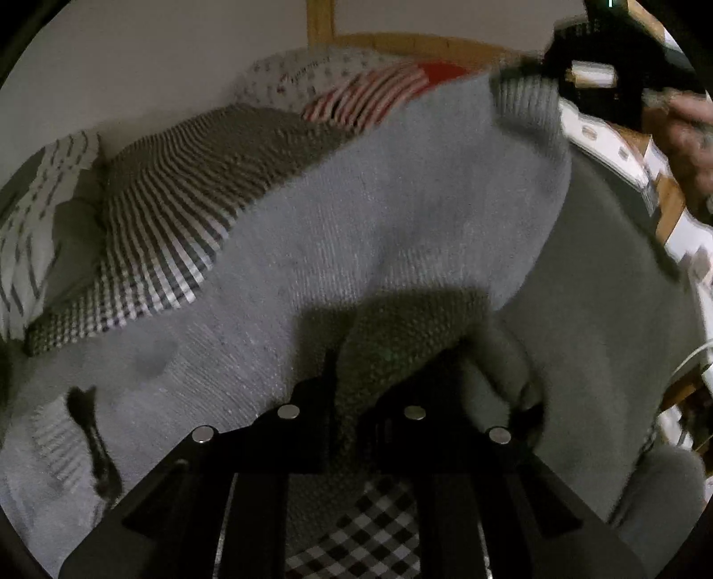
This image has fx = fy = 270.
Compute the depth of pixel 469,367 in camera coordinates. 4.9in.
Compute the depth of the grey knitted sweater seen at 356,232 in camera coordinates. 6.2in.
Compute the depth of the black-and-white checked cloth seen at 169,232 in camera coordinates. 10.3in.
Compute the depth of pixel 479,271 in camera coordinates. 5.0in.
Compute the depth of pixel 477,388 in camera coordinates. 4.7in.
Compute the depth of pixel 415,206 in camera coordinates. 6.2in.
